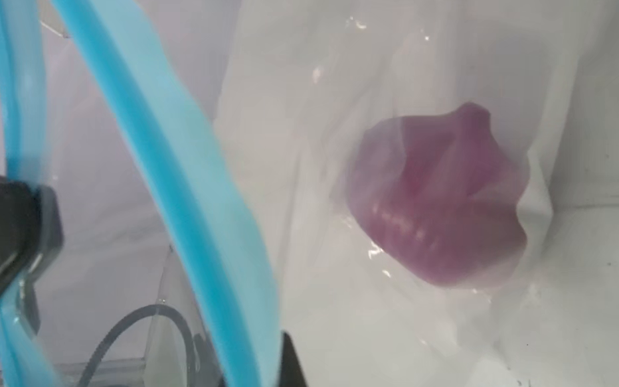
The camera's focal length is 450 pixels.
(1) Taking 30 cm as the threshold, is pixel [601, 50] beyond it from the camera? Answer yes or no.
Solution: No.
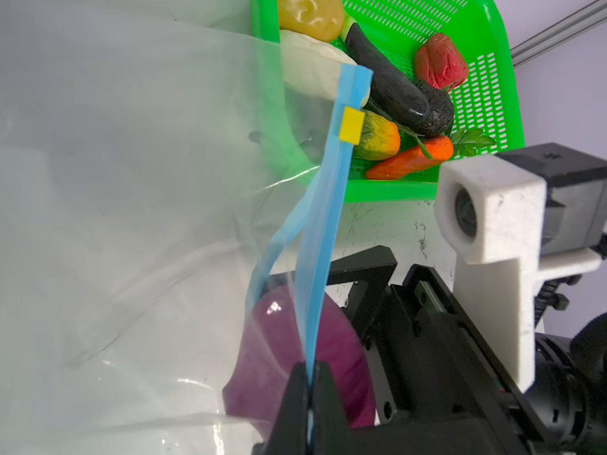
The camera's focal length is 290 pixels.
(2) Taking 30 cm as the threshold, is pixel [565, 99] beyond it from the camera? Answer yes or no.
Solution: Yes.
